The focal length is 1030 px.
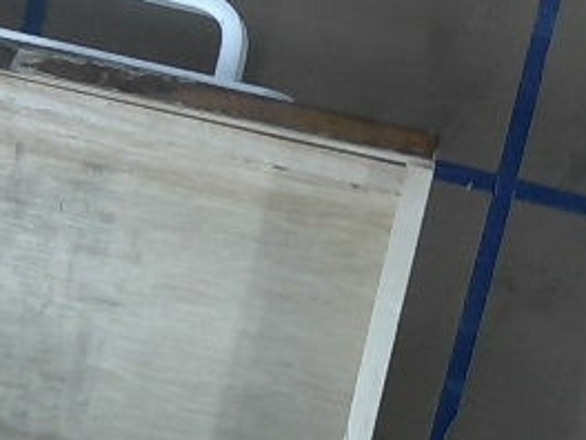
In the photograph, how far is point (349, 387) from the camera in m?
0.402

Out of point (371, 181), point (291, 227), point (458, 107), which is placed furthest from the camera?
point (458, 107)

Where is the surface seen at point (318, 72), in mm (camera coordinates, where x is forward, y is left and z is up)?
(508, -13, 73)

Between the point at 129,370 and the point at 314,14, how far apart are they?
196 millimetres

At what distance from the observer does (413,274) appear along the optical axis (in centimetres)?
51.1

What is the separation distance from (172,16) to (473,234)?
18.4 cm

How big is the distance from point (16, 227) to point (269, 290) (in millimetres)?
101

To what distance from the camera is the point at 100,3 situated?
0.523m

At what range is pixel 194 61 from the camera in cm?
51.8

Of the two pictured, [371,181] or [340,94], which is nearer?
[371,181]

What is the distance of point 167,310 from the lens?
0.413 m

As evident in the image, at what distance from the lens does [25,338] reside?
0.422 m

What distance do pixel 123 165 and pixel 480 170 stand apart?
7.06 inches

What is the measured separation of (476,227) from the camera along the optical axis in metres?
0.503

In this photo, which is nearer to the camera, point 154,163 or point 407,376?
point 154,163

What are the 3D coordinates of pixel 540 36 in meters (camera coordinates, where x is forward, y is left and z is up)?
(0.487, -0.120, 0.089)

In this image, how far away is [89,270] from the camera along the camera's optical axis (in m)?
0.417

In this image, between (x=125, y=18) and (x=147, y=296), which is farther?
(x=125, y=18)

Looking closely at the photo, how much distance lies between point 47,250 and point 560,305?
0.242 meters

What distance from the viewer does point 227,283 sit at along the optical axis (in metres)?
0.408

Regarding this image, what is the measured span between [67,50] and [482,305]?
0.801 ft

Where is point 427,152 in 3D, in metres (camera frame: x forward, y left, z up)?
(0.336, -0.044, 0.022)

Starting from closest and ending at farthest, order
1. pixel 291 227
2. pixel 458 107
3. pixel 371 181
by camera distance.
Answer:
1. pixel 371 181
2. pixel 291 227
3. pixel 458 107
